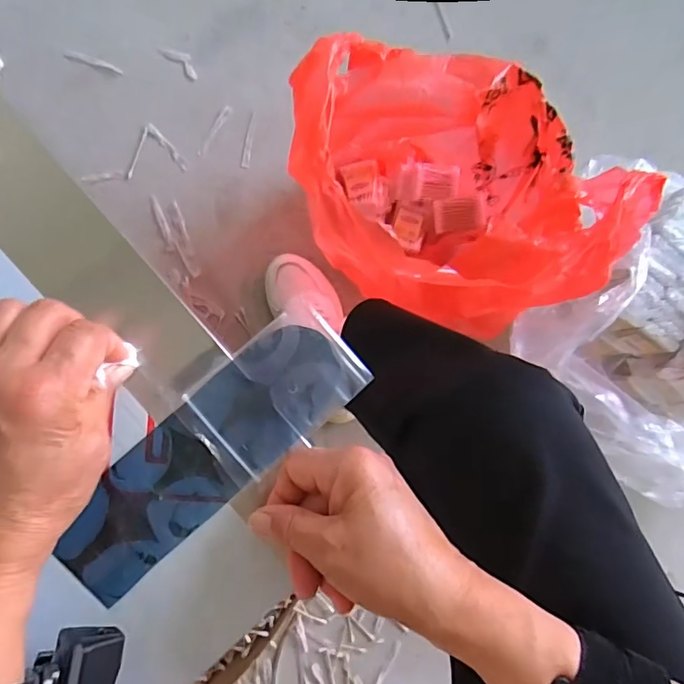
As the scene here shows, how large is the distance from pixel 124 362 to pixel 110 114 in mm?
612

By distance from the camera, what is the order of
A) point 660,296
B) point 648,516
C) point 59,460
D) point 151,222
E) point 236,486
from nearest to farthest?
point 59,460
point 236,486
point 660,296
point 151,222
point 648,516

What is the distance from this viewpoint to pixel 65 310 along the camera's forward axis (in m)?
0.261

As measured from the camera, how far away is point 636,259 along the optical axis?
0.534 metres

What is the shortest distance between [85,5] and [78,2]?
1.0 centimetres

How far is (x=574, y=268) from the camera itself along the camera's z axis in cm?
51.8

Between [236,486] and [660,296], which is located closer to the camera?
[236,486]

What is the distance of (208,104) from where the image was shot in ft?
2.509

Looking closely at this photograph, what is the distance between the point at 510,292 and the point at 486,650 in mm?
377

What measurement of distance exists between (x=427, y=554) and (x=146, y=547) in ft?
0.536

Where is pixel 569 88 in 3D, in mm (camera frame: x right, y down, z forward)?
(366, -407, 816)

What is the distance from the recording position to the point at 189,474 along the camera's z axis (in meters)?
0.299

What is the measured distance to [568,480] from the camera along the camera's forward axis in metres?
0.285

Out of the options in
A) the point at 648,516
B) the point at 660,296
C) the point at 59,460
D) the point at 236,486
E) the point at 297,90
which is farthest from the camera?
the point at 648,516

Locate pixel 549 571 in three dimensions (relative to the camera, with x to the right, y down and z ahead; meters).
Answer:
(0.109, 0.120, 0.266)

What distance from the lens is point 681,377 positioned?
2.086 feet

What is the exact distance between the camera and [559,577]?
0.267 m

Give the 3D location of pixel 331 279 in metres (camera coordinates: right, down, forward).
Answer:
(-0.016, -0.094, 0.768)

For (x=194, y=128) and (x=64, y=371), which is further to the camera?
(x=194, y=128)

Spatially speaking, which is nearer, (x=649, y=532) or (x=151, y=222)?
(x=151, y=222)

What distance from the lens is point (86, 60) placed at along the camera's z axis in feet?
2.413

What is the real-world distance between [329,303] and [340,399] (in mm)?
416

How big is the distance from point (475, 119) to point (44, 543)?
0.589m
